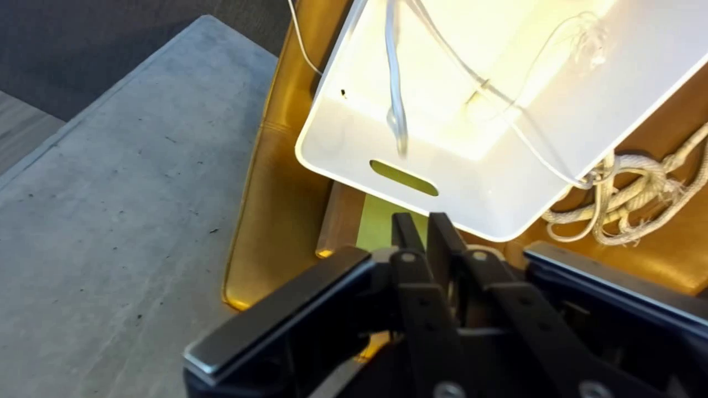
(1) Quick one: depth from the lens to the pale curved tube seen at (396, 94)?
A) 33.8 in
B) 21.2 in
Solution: B
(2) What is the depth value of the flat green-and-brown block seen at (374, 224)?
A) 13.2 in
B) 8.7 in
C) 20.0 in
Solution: C
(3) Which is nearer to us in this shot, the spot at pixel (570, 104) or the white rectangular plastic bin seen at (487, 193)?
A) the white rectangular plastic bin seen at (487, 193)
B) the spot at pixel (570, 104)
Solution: B
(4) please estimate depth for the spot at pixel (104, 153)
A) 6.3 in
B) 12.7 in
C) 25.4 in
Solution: C
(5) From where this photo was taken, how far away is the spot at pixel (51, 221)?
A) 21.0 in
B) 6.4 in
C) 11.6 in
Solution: A
